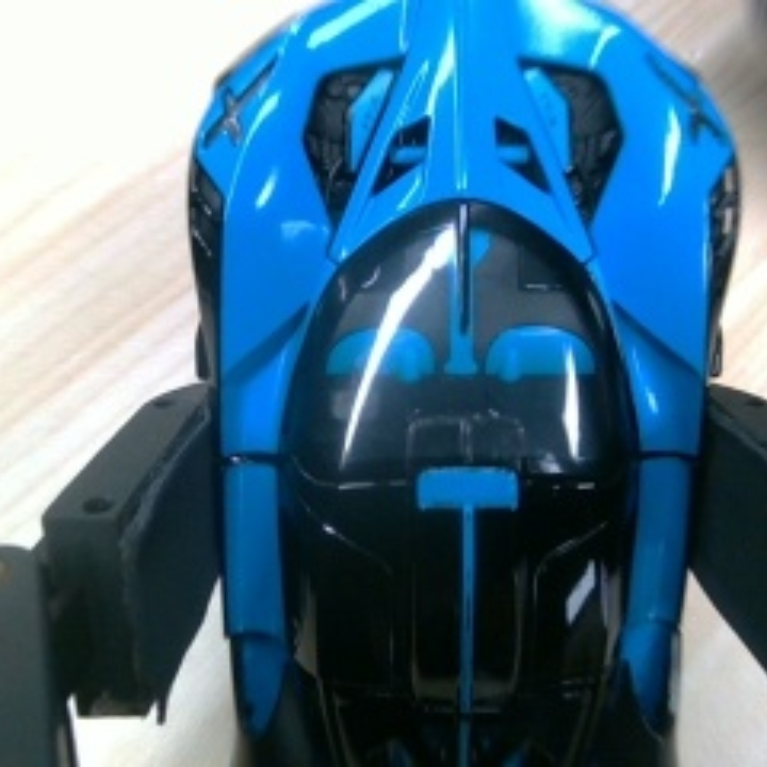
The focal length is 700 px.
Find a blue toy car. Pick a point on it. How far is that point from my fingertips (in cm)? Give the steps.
Where the fingertips would meet: pixel (443, 430), depth: about 11.4 cm
Blue toy car: pixel (464, 158), depth: about 7.6 cm
Ahead = object depth - fingertip depth = 7.6 - 11.4 = -3.8 cm
Right of the fingertips: about -0.1 cm
Down from the fingertips: about -3.2 cm
Total distance = sqrt(ahead^2 + right^2 + down^2) = sqrt((-3.8)^2 + (-0.1)^2 + (-3.2)^2) = 5.0 cm
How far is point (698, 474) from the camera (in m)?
0.084
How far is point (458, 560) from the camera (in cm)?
7.6
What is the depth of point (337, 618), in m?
0.080
